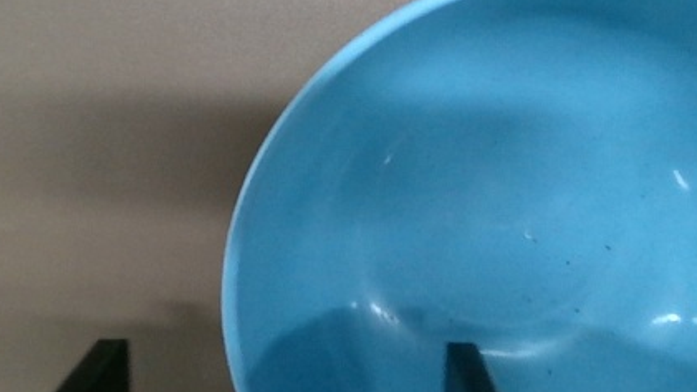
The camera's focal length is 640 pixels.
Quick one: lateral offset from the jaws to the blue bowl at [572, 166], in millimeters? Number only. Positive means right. 72
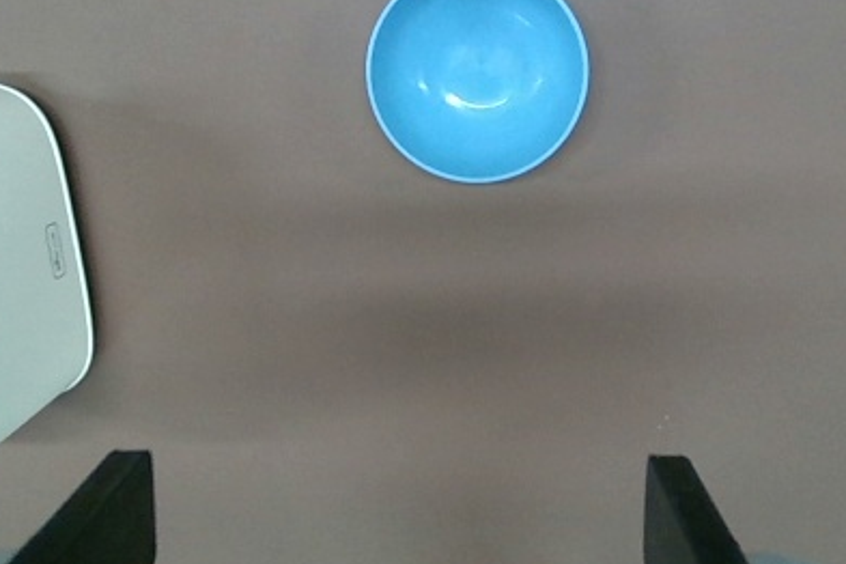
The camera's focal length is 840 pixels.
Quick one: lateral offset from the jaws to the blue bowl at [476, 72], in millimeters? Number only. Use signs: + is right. 23
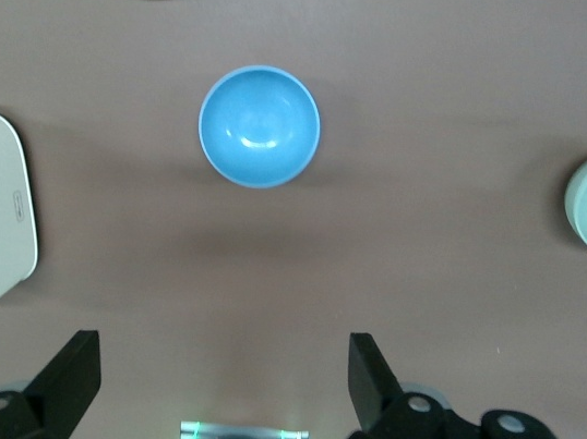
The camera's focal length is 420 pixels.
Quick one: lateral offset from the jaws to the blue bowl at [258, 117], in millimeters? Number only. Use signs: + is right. 15
